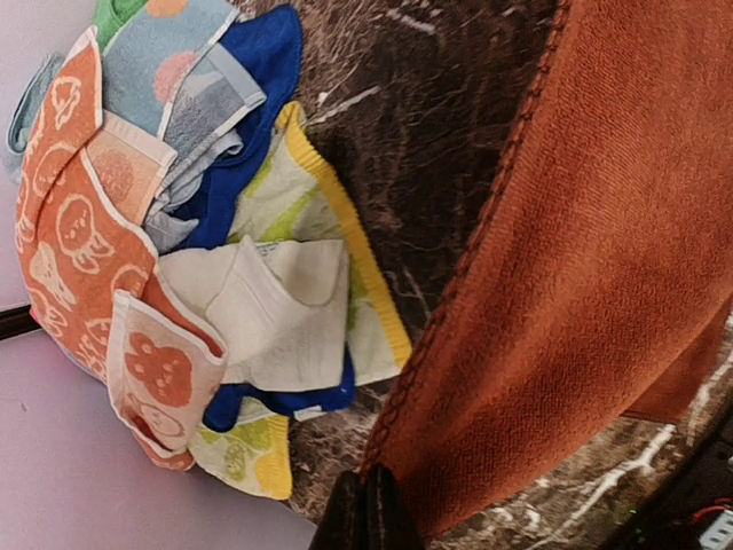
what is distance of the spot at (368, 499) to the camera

About 3.0 inches.

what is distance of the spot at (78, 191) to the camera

About 9.5 inches.

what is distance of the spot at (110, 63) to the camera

About 9.8 inches.

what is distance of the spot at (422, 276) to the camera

About 10.0 inches.

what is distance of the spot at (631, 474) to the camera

About 8.5 inches.

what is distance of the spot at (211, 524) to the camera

About 12.9 inches.

